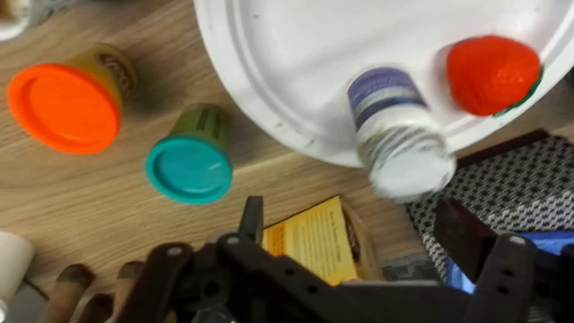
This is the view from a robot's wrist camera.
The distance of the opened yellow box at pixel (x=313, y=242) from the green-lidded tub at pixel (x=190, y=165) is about 12.0 centimetres.
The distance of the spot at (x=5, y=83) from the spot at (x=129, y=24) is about 10.0 centimetres.
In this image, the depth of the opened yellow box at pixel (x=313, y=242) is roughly 26.3 centimetres.
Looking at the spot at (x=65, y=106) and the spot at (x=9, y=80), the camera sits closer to the spot at (x=65, y=106).
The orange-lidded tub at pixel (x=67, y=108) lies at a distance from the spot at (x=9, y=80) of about 8.4 centimetres.
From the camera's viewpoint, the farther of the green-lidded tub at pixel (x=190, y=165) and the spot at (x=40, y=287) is the spot at (x=40, y=287).
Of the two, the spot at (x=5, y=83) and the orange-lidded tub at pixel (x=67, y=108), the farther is the spot at (x=5, y=83).
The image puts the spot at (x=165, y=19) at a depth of 19.3 centimetres.
